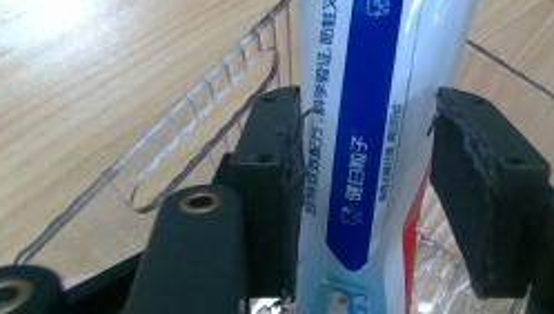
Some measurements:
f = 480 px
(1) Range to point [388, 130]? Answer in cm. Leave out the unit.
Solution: 9.5
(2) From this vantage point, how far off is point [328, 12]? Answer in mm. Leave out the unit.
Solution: 92
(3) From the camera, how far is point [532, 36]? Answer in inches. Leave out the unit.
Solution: 10.4
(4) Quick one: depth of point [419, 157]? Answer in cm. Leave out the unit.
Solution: 10.3
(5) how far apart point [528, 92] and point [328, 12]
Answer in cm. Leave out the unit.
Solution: 6.4
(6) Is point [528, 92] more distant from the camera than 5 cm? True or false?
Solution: true
